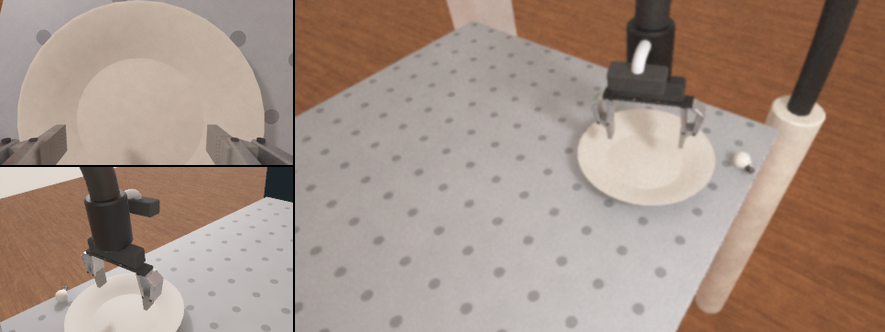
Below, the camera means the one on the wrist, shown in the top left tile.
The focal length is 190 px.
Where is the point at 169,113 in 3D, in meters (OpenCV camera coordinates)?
(0.022, 0.030, 0.191)

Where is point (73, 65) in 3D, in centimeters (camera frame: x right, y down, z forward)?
(-6.8, -1.6, 18.1)

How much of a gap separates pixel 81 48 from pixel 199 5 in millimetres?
117

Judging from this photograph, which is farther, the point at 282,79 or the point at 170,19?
the point at 282,79

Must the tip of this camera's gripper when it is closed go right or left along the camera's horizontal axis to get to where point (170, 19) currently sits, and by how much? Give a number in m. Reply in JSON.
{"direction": "right", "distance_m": 0.027}

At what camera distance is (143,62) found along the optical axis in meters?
0.185

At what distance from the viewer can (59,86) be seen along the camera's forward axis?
0.602ft

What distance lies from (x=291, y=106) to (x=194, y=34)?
0.122 metres

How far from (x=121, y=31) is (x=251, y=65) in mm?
127

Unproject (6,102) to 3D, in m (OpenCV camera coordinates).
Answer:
(-0.145, 0.021, 0.200)

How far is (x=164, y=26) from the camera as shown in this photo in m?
0.168

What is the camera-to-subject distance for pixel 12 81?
0.197 metres

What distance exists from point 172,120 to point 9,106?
168 mm

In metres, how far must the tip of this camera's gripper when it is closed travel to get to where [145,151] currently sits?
0.062

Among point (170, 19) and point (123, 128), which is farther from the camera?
point (123, 128)

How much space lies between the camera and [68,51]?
6.85 inches

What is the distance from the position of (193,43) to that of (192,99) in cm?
5.4

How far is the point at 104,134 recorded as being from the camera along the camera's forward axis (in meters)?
0.196

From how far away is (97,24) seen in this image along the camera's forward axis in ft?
0.550

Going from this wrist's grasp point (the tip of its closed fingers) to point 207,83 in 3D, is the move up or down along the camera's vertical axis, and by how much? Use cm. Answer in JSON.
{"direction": "up", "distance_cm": 4.0}

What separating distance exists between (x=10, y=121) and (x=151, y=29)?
0.174 m

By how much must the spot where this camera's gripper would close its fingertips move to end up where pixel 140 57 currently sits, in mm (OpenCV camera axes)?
(2, -64, 42)

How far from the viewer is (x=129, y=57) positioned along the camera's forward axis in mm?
185

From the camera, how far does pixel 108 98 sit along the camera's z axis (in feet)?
0.627

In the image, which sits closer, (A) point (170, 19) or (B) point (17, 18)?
(A) point (170, 19)
